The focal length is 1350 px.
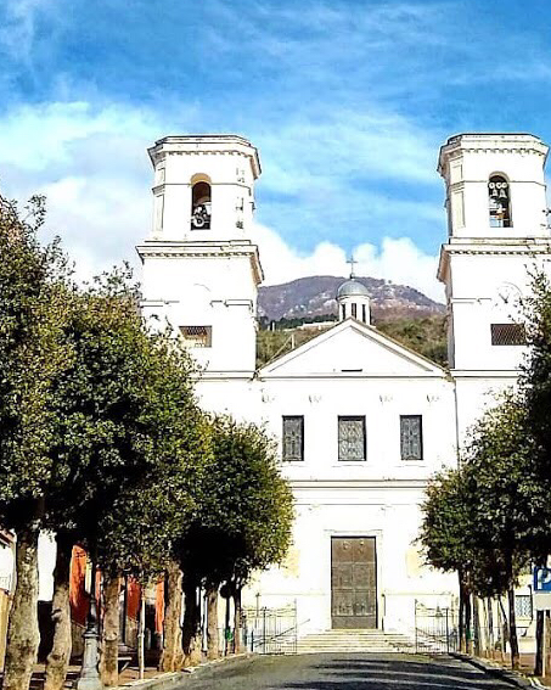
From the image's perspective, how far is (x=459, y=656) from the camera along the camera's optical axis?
51132mm

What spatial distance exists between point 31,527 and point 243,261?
142ft

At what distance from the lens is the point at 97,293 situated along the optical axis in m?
25.1

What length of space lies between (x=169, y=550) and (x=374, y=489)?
110 feet

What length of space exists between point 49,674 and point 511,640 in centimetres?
1878

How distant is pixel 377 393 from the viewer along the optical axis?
68.0 meters

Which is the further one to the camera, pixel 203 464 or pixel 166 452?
pixel 203 464

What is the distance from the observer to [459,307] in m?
65.4

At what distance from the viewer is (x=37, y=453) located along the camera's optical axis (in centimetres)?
1835

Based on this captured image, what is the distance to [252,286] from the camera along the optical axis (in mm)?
66077

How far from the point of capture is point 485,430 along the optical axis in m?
40.1

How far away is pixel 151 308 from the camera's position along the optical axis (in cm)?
6336

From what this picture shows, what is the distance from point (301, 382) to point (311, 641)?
13597mm

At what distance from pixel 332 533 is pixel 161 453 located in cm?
4226

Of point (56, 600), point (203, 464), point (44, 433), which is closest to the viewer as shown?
point (44, 433)

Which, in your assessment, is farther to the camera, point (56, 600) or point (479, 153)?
point (479, 153)

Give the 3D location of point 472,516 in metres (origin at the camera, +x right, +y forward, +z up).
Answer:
(5.66, 39.11, -4.89)

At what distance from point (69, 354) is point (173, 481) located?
6.64 m

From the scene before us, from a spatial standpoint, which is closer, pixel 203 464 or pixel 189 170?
pixel 203 464

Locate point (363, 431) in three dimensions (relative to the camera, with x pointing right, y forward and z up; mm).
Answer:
(4387, 68019, -4280)

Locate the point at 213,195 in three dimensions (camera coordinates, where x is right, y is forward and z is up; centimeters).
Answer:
(-303, 6554, 727)

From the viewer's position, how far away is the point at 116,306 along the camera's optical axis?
24.5 metres

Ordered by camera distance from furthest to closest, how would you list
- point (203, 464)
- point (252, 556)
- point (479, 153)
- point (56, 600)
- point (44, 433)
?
point (479, 153) > point (252, 556) > point (203, 464) > point (56, 600) > point (44, 433)
